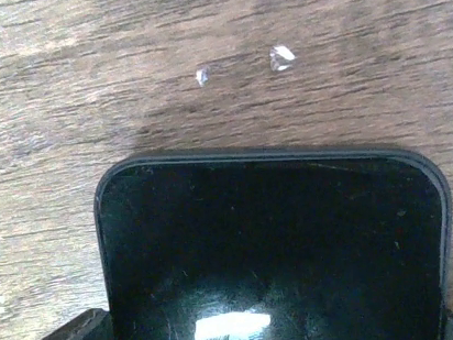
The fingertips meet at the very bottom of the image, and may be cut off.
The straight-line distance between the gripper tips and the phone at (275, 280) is 0.6 in.
